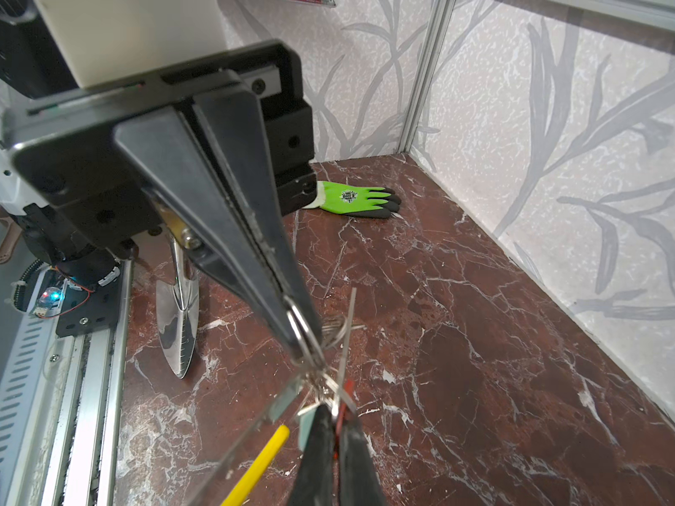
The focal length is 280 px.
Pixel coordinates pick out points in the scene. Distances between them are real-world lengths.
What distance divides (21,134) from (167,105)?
0.04m

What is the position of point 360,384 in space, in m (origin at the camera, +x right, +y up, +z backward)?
(0.031, -0.171, -0.395)

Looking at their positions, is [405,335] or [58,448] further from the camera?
[405,335]

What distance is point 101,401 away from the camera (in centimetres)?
34.3

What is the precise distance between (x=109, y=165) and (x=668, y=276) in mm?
657

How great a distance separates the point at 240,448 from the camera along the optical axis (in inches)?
12.94

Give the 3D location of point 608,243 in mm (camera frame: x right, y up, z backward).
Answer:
(454, 15, -485)

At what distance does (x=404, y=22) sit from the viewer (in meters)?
0.68

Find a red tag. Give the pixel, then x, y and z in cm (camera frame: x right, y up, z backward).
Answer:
(343, 407), at (0.2, -4.4, -8.6)

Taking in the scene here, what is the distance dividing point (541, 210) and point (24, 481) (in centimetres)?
84.2

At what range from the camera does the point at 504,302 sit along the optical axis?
0.52 metres

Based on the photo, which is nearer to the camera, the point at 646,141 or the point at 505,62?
the point at 646,141

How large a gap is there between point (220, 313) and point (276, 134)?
37.7 centimetres

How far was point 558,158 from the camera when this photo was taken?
53.2cm

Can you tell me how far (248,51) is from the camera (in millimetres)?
111

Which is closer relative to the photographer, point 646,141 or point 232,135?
point 232,135

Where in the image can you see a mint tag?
[306,427]

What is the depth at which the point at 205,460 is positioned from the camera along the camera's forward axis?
0.32 metres

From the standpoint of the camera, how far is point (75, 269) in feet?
1.29
